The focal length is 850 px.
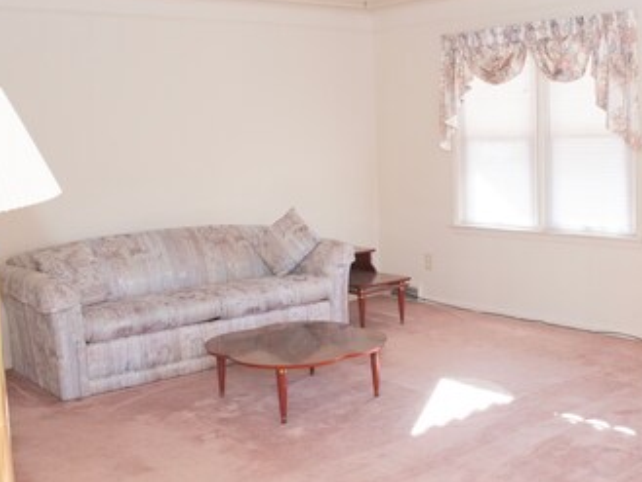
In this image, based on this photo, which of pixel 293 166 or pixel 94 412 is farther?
pixel 293 166

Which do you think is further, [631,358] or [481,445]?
[631,358]

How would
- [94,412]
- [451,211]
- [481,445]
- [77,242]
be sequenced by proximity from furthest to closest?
[451,211], [77,242], [94,412], [481,445]

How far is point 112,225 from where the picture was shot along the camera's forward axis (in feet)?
19.4

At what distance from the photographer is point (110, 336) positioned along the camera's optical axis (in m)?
4.89

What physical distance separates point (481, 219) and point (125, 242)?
103 inches

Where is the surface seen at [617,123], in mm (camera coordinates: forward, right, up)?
(5251, 1898, 750)

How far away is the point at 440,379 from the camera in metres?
4.78

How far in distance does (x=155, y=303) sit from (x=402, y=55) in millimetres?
2988

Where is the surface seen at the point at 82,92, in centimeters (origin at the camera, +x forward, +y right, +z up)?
(571, -154, 97)

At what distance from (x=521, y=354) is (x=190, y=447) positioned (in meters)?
2.21

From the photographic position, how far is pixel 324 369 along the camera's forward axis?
5.09 metres

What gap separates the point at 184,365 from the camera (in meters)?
5.18

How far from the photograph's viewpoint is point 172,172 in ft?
20.1

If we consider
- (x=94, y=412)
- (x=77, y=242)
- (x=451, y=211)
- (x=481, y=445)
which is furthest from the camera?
(x=451, y=211)

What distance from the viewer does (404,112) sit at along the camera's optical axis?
690cm

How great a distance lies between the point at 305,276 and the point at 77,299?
1582 millimetres

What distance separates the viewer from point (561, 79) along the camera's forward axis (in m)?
5.53

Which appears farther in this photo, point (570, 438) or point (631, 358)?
point (631, 358)

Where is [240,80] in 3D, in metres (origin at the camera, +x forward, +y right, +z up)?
(6.40, -0.59, 1.19)

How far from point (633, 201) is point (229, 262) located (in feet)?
8.96

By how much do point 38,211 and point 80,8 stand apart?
1.33m

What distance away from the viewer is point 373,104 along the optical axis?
7178 millimetres
